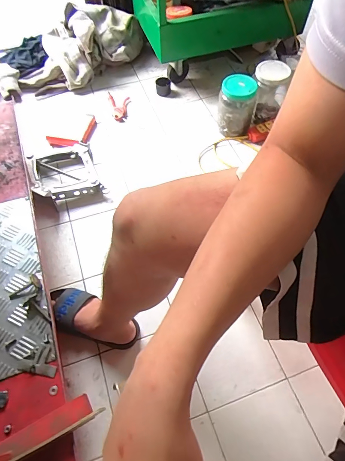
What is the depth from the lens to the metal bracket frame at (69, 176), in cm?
96.9
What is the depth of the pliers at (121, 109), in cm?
117.5
